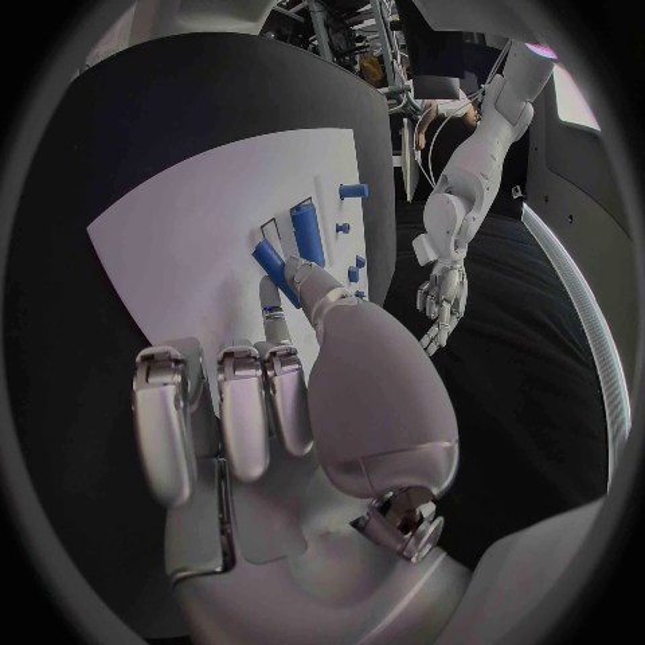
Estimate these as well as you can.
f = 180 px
what is distance between the surface at (246, 137) and the surface at (304, 211)
(in mm) Tell me briefly.
I'd say 82 millimeters.
What is the distance between the camera and the surface at (304, 211), in mm? Tell me briefly.
Around 166 millimeters.
So how far away from us is the surface at (442, 297) in this picture, in mm? Tell me briefly.
284 millimeters, roughly.
Identify the one closer to the camera: the surface at (324, 148) or the surface at (246, 137). Tell me briefly.
The surface at (246, 137) is the nearer one.
How far does the camera sit from the surface at (195, 260), in mm? Tell me briefly.
114 millimeters.
which one closer to camera, the surface at (460, 225) or the surface at (355, 137)? Tell me briefly.
The surface at (460, 225) sits closer.
